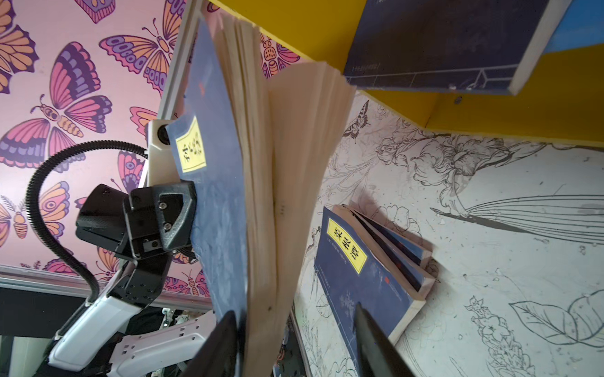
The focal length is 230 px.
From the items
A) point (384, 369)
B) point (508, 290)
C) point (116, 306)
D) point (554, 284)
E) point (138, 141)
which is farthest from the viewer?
point (138, 141)

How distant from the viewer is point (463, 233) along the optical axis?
0.259m

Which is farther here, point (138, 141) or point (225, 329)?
point (138, 141)

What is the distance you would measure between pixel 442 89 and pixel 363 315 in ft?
0.450

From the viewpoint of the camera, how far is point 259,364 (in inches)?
3.49

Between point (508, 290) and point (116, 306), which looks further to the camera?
point (116, 306)

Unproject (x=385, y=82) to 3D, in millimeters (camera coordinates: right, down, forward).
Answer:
(71, -84, 202)

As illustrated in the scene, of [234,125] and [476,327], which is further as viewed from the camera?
[476,327]

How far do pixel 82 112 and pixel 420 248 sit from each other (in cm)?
74.7

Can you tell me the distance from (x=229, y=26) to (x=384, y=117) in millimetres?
403

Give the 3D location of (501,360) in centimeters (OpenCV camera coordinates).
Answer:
(16.9, 13.7, 20.2)

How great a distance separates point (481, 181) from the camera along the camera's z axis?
0.848 feet

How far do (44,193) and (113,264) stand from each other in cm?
24.2

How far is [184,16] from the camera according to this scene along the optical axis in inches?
19.99

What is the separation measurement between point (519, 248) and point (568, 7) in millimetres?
181

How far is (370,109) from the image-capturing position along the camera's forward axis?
0.484 meters

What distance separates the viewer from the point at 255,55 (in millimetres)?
81

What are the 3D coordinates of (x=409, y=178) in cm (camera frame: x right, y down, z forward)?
(15.6, -1.3, 34.4)

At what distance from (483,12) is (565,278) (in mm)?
194

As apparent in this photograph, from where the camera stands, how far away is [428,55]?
163 millimetres

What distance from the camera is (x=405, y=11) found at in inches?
7.66

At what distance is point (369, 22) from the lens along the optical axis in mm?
240

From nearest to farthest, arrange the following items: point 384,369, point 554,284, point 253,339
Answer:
1. point 384,369
2. point 253,339
3. point 554,284
